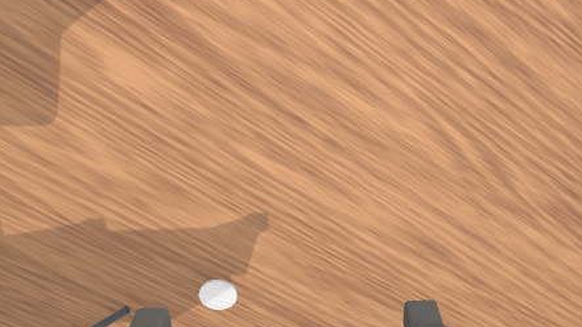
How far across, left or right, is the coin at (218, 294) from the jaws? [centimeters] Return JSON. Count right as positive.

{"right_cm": -4.5}

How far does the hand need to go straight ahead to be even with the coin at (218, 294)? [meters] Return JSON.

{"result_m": 0.093}

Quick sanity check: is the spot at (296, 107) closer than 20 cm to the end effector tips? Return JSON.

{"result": true}

